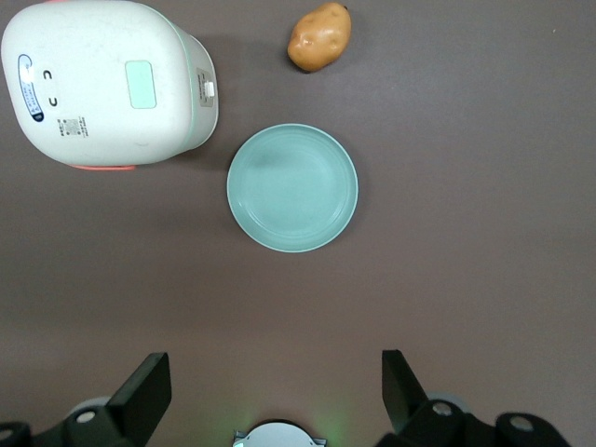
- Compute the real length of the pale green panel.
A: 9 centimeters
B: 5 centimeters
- B
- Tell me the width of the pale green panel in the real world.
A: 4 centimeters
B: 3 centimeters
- B
